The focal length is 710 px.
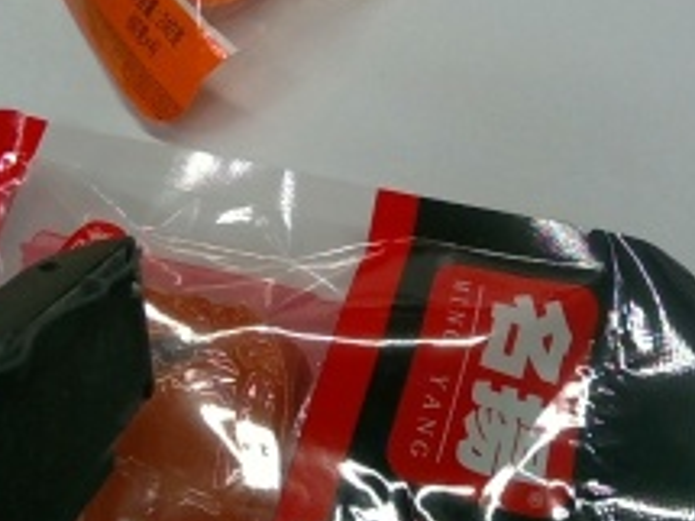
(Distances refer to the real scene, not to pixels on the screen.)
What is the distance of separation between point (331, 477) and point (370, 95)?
3.72 inches

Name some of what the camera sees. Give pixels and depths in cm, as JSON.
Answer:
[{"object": "red snack packet", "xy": [341, 415], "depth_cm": 12.4}]

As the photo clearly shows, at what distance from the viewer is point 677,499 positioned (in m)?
0.115

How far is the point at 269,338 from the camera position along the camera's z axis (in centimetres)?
13.1

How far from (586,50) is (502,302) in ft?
0.266

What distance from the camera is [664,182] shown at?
0.151m

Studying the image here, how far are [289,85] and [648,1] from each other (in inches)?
3.85

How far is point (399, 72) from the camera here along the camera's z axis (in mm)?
176

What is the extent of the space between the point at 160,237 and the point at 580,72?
10.7 cm

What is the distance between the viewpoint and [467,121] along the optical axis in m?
0.166

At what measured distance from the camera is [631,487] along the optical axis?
11.5 cm

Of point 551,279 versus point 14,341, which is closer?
point 14,341

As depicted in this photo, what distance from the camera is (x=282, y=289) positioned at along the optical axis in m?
0.137

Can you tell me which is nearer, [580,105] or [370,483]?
[370,483]

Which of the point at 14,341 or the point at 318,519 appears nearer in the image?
the point at 14,341

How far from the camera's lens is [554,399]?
12.2 centimetres

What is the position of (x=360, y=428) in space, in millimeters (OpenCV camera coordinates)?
(3, 28, 122)

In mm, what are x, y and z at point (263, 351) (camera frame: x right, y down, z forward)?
(-15, 16, 130)
